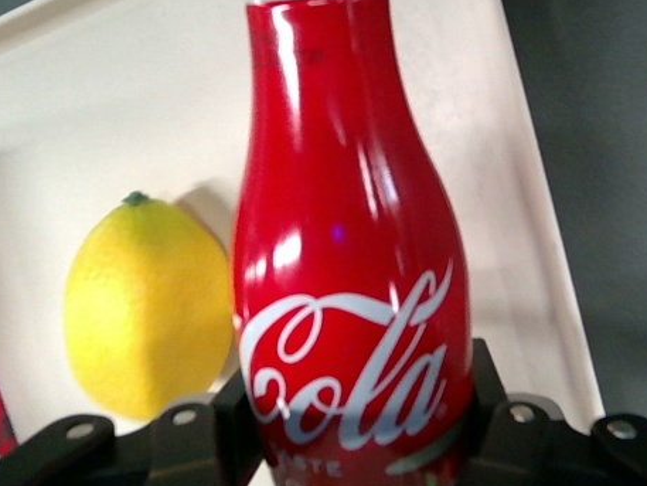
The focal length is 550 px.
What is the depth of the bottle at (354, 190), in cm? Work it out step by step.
Actual span ≈ 3.7 cm
Opposite edges: (242, 196), (442, 186)
Apparent span = sqrt((442 - 242)^2 + (196 - 186)^2) = 200 px
Distance = focal length * actual span / apparent span = 550 * 3.7 / 200 = 10.2 cm
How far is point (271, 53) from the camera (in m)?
0.092
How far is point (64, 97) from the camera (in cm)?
21.7
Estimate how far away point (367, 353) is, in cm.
9.5
